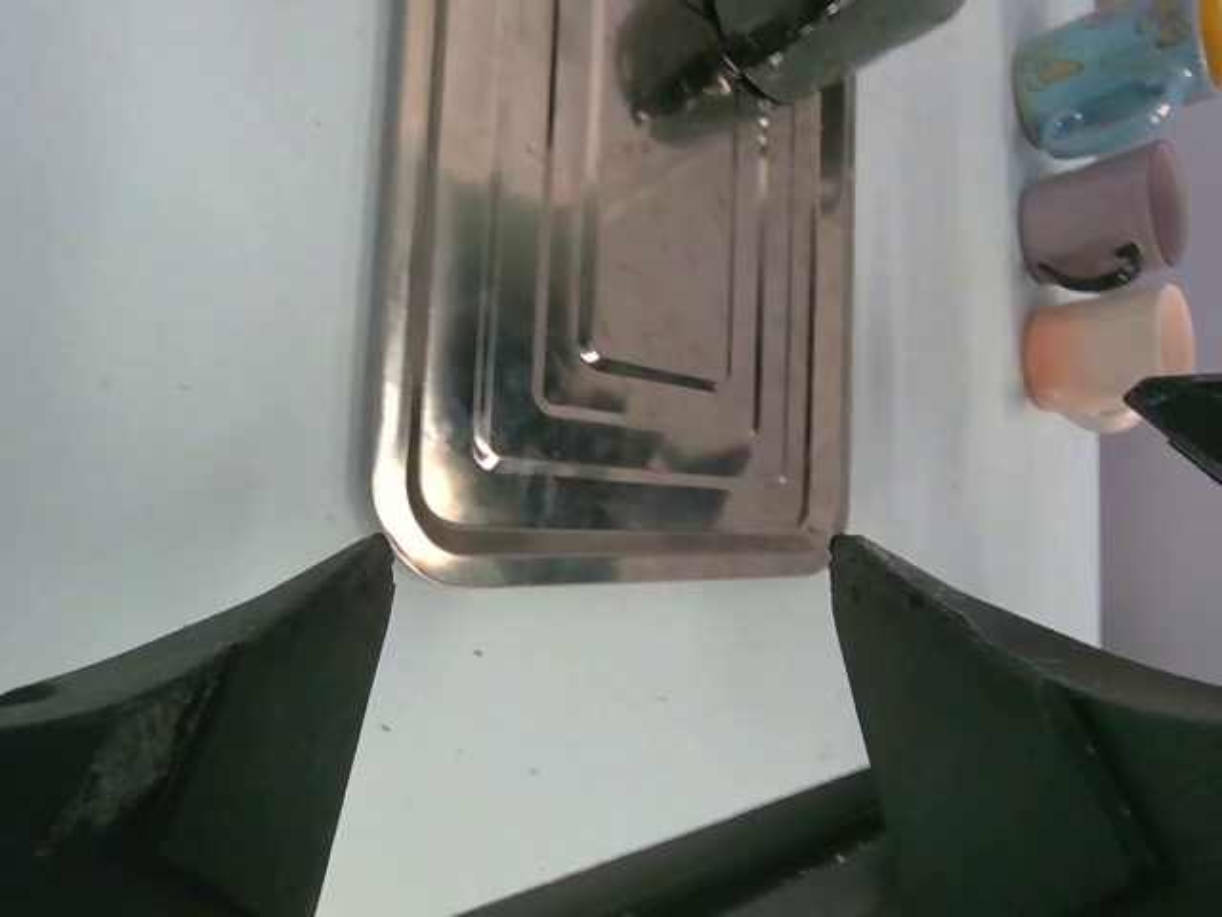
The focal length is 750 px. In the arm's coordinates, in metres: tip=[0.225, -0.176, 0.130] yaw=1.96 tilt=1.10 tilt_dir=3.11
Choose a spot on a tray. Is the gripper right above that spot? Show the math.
Tray: pixel (613, 342)
Spot straight below the gripper: (381, 540)
Error right in the image ≈ 0.095 m
Error up in the image ≈ 0.079 m
Image right, in the arm's axes = (cos(yaw), sin(yaw)) = (cos(1.96), sin(1.96)) = (-0.379, 0.925)
Image up, in the arm's axes = (-sin(yaw), cos(yaw)) = (-0.925, -0.379)
Move = error right × image right + error up × image up = 0.095 × (-0.379, 0.925) + 0.079 × (-0.925, -0.379) = (-0.109, 0.058) m
New position = tip + move = (0.225, -0.176) + (-0.109, 0.058) = (0.116, -0.118) m
Distance to move = √((-0.109)² + 0.058²) = 0.123 m
Lined up (within 0.02 m)? 0.123 ≥ 0.02, so no
